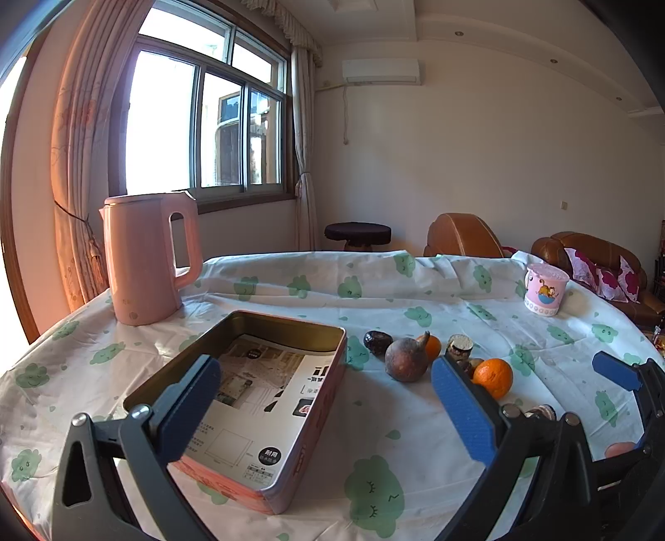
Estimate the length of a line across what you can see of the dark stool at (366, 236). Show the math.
Actual size: about 56.5 cm
Opposite edges: (325, 236), (390, 236)
Size in the image = 390 - 325 = 65 px
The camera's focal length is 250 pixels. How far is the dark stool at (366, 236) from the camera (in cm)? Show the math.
Depth = focal length * actual size / size in the image = 250 * 56.5 / 65 = 217.3 cm
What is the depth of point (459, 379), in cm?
8.2
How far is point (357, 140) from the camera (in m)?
2.28
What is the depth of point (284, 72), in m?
1.84
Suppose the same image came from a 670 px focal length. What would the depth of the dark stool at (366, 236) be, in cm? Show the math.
Depth = focal length * actual size / size in the image = 670 * 56.5 / 65 = 582.4 cm
